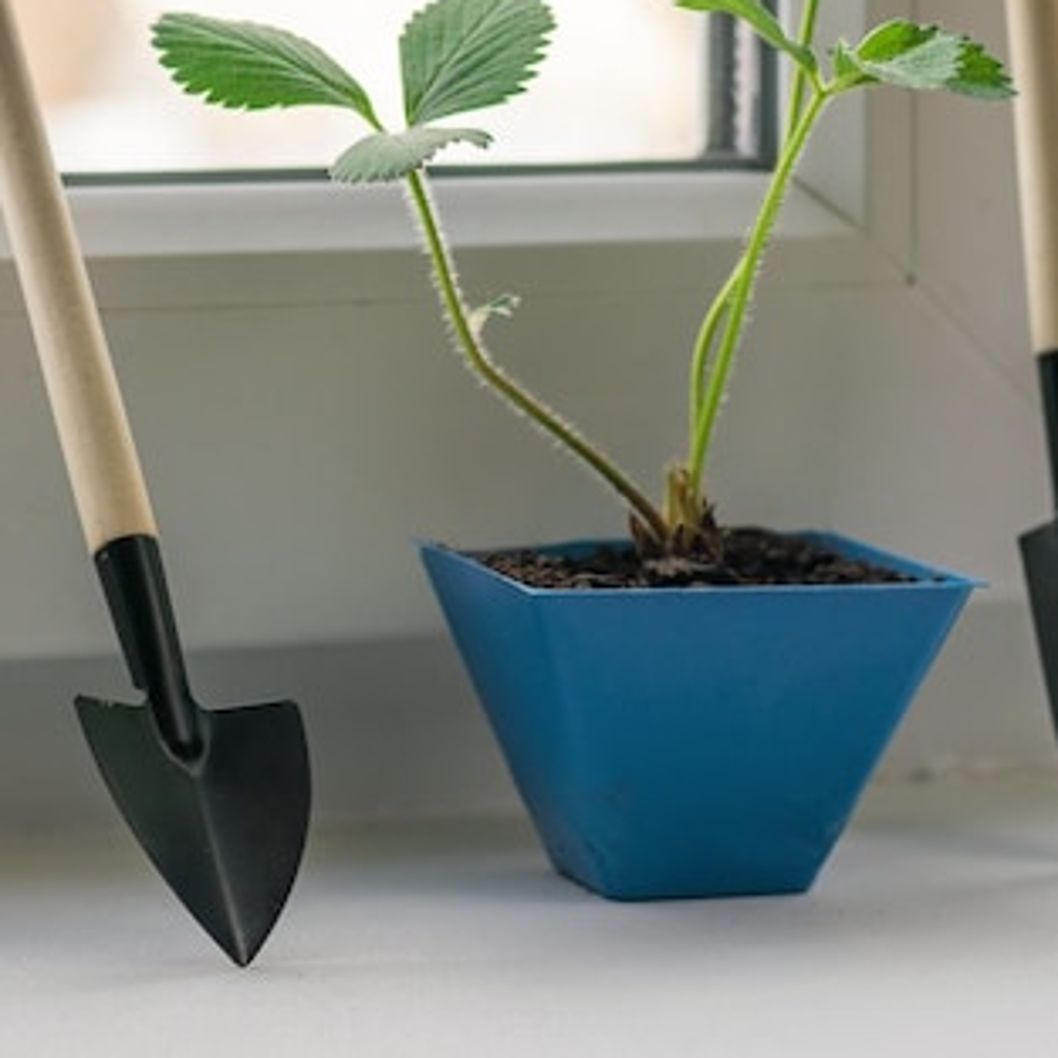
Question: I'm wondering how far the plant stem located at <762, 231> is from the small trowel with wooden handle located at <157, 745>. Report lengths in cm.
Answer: Approximately 13.7 cm

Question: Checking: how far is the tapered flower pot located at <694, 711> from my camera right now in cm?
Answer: Approximately 72.1 cm

